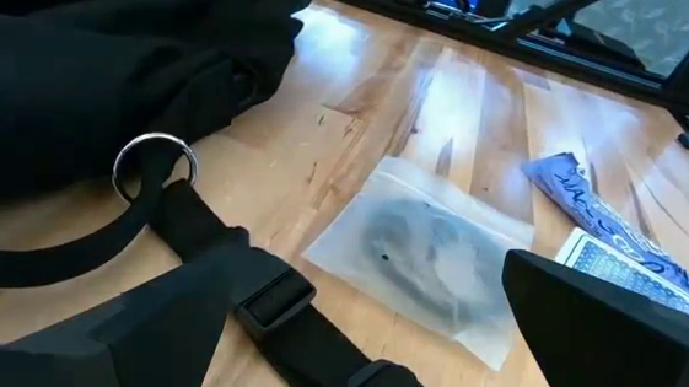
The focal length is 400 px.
Operator: Which is nearer in depth, the point at <315, 240> or the point at <555, 148>?
Robot: point at <315, 240>
Operator: What's the camera depth reading for the point at <297, 186>, in mm? Just the number.
Robot: 232
Operator: So how far is the point at <457, 344> from the point at <315, 240>, in mm? Just the number.
Robot: 83
Operator: At what distance from the camera does the point at <90, 208> appear, in mm? Just the number.
Robot: 183
Operator: How do the point at <473, 118> and the point at <457, 344> compare, which is closer to the camera?
Robot: point at <457, 344>
Operator: How far is the point at <281, 64> from where the picture was taken, in mm? Just the number.
Robot: 247
Operator: Give the 3D distance separating the point at <555, 148> and the point at <473, 118>. Measure in mm. Just the number.
Robot: 74
